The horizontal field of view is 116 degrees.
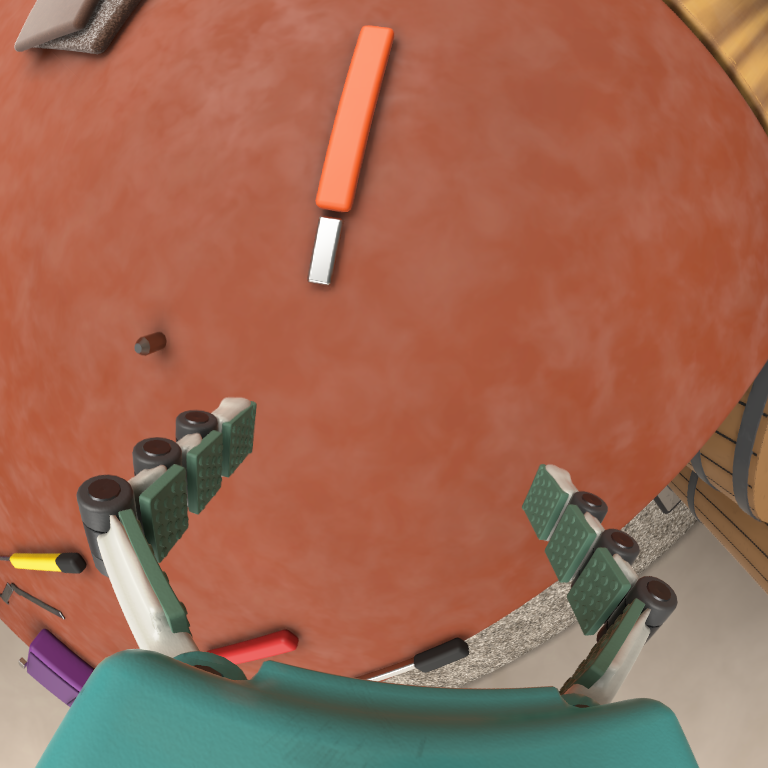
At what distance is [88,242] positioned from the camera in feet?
0.854

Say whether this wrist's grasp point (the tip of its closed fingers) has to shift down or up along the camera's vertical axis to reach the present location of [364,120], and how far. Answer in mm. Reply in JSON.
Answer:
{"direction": "up", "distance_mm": 214}

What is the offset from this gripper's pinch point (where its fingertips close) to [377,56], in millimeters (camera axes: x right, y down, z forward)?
(-10, -268, 56)

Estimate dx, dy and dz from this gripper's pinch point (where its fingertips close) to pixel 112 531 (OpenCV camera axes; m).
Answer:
(-0.065, 0.002, -0.083)

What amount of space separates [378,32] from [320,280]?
0.203 m

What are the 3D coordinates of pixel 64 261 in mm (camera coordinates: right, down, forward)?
(-316, -121, 265)

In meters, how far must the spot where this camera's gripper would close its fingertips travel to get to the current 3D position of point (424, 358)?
0.146

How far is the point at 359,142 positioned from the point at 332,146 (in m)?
0.019

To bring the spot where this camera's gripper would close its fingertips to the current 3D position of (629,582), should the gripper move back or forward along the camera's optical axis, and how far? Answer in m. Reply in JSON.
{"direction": "back", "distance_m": 0.069}

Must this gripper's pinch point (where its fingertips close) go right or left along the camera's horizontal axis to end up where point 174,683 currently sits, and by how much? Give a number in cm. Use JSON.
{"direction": "left", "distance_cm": 2.8}

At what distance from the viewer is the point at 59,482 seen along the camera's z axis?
1.128 ft

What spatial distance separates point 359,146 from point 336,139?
1.7 cm

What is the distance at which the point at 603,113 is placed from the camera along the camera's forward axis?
215 millimetres

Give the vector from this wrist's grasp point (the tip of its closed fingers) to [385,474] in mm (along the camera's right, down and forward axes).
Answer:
(-4, 46, 165)

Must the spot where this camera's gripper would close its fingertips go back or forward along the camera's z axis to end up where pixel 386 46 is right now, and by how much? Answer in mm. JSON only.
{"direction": "forward", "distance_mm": 53}

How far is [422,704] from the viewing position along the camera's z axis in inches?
1.43

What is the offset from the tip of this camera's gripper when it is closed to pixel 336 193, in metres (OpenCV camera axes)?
(-0.038, -0.161, 0.089)

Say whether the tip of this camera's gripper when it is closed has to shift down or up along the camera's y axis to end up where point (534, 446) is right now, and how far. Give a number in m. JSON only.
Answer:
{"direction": "down", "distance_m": 0.023}

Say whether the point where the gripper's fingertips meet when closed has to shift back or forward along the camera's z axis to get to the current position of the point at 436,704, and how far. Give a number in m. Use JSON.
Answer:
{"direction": "back", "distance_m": 0.110}

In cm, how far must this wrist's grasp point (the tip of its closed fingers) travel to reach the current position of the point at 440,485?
18.1
